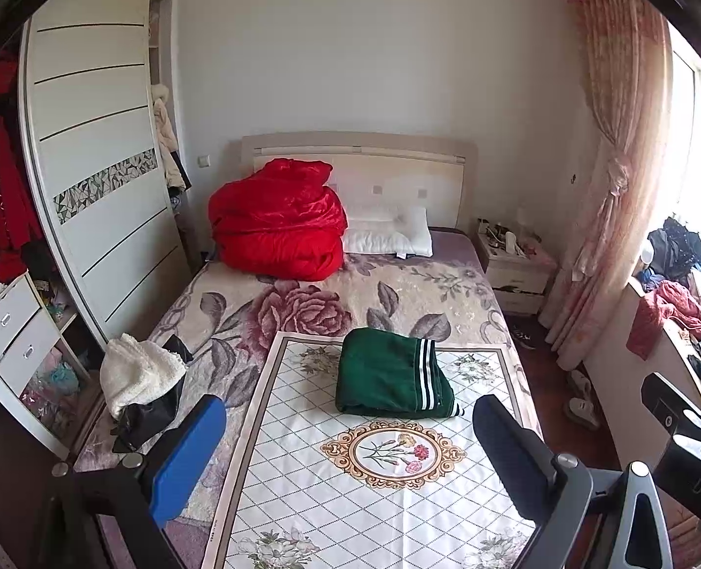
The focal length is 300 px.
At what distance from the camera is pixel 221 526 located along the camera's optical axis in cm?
50.0

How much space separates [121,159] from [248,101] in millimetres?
836

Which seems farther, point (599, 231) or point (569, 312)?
point (569, 312)

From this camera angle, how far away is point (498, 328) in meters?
1.090

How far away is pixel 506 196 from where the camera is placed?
1.688 m

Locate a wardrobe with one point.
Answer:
(95,181)

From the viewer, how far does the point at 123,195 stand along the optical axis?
1.258m

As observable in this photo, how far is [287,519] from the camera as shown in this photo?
54.0 cm

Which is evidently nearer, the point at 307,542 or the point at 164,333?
the point at 307,542

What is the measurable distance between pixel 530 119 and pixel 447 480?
6.218 feet

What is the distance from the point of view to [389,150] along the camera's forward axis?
1.596m

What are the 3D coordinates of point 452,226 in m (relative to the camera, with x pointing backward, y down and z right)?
(-1.784, -0.368, 0.640)

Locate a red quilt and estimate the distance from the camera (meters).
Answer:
(279, 225), 1.231 meters

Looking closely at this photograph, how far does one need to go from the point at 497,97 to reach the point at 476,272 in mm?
1067

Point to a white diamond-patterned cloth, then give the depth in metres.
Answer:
(345, 505), 0.581 metres

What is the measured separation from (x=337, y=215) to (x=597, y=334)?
152.9 centimetres

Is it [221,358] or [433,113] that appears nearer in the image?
[221,358]

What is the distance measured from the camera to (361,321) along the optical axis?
111.9cm

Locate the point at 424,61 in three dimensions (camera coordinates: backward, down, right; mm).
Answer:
(-1305, -1262, 414)

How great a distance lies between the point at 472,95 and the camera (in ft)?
4.514
